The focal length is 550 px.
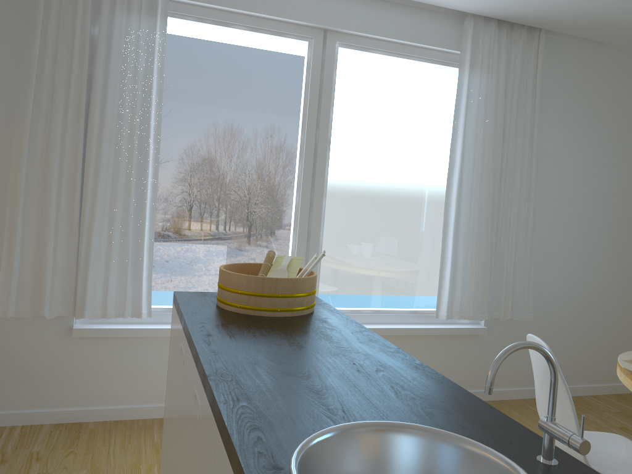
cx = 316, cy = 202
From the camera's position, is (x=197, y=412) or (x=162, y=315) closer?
(x=197, y=412)

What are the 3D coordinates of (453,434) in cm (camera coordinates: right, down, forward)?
(26, 44, 104)

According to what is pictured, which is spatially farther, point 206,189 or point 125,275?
point 206,189

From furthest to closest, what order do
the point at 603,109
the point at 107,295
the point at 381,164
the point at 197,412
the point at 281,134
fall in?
1. the point at 603,109
2. the point at 381,164
3. the point at 281,134
4. the point at 107,295
5. the point at 197,412

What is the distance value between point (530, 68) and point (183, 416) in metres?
3.41

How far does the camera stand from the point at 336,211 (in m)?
3.64

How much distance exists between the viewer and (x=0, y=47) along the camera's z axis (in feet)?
9.50

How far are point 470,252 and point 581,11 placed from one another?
5.64 ft

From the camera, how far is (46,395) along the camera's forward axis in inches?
119

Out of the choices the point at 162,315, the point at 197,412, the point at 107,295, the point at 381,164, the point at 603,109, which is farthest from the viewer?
the point at 603,109

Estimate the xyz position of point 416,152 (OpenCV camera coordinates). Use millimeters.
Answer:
(706, -353, 3821)

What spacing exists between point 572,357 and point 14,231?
156 inches

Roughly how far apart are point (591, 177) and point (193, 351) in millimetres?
3704

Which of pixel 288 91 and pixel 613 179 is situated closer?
pixel 288 91

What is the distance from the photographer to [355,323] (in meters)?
1.93

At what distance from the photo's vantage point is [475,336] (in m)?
3.93

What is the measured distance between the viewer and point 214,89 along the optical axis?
3356 millimetres

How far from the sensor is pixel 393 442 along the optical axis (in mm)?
1063

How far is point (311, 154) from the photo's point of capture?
3.54 meters

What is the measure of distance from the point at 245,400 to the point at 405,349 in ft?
9.14

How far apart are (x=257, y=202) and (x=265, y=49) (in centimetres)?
97

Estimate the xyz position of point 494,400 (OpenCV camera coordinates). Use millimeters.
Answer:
(1306, 1445, 3991)

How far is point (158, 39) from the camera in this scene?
3.10 m
